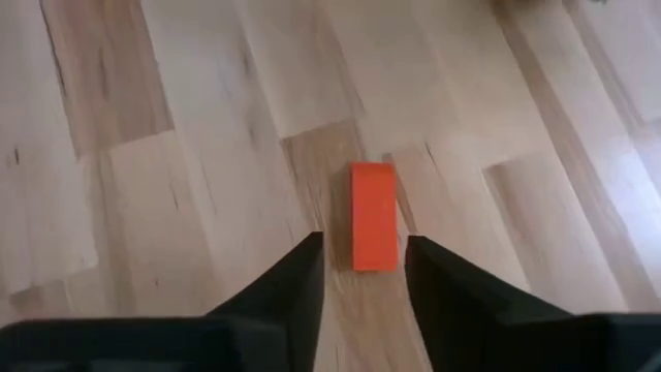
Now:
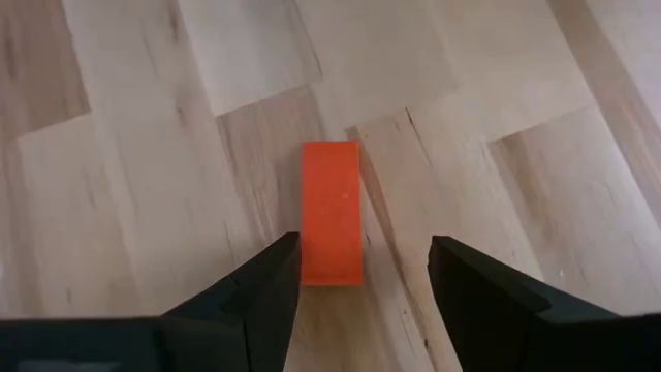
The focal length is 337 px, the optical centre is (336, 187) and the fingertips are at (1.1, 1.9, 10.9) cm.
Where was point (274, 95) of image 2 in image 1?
[327, 125]
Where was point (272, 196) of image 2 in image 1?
[326, 203]
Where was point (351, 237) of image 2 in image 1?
[389, 235]
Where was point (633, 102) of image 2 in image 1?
[576, 147]
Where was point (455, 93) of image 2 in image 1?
[459, 131]
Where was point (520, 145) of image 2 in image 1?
[504, 172]
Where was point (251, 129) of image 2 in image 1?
[309, 150]
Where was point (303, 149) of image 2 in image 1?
[351, 167]
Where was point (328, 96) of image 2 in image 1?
[369, 128]
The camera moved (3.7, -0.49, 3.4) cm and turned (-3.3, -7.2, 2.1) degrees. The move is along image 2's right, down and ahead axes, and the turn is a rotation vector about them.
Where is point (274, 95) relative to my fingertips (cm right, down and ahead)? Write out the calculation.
Same point in image 1: (327, 125)
Lens distortion: small
With the camera's turn undone = (327, 125) rotated by (3.3, 7.2, -2.1) degrees = (367, 104)
Shift in x = 367 - 274 = 93 px
Pixels from centre = 367 - 336 = 31 px
Depth = (focal length × move right - pixels from centre × move ahead) / shift = (337 × 3.7 - 31 × 3.4) / 93 = (1246.9 - 105.4) / 93 = 1141.5 / 93 = 12.3 cm
Right of the camera = (x - centre x) × depth / focal length = (274 - 336) × 12.3 / 337 = -2.3 cm
Down from the camera = (y - centre y) × depth / focal length = (95 - 187) × 12.3 / 337 = -3.4 cm
From the fingertips = (right, down, depth) - fingertips = (-2.3, -3.4, 12.3) - (1.1, 1.9, 10.9) = (-3.4, -5.3, 1.4) cm
If I closed now, would that point be between the fingertips? no
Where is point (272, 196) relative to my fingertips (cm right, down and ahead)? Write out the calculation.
Same point in image 1: (326, 203)
Lens distortion: small
With the camera's turn undone = (326, 203) rotated by (3.3, 7.2, -2.1) degrees = (369, 183)
Shift in x = 369 - 272 = 97 px
Pixels from centre = 369 - 336 = 33 px
Depth = (focal length × move right - pixels from centre × move ahead) / shift = (337 × 3.7 - 33 × 3.4) / 97 = (1246.9 - 112.2) / 97 = 1134.7 / 97 = 11.7 cm
Right of the camera = (x - centre x) × depth / focal length = (272 - 336) × 11.7 / 337 = -2.2 cm
Down from the camera = (y - centre y) × depth / focal length = (196 - 187) × 11.7 / 337 = 0.3 cm
From the fingertips = (right, down, depth) - fingertips = (-2.2, 0.3, 11.7) - (1.1, 1.9, 10.9) = (-3.3, -1.6, 0.8) cm
If I closed now, would that point be between the fingertips? maybe
